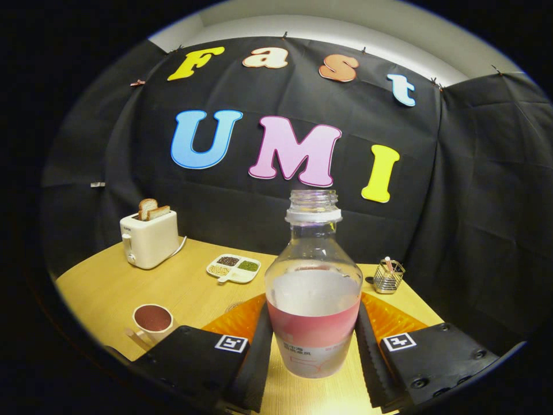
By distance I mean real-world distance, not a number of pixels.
Distance of the point at column 281, row 128 relative to the point at column 261, row 217?
Answer:
About 0.425 m
For this image, determine the depth of the point at column 261, row 217.
Answer:
About 0.767 m
Distance of the point at column 397, row 123 from the lens?
Answer:
About 0.687 m
What's the straight distance from the point at column 241, row 210 over to the point at column 188, row 222?
Answer:
About 0.264 m
Depth of the point at column 188, row 222 from the viewer?
Answer:
About 0.786 m
Please tell me the depth of the point at column 281, row 128 as seen from the camera.
Answer:
About 0.712 m
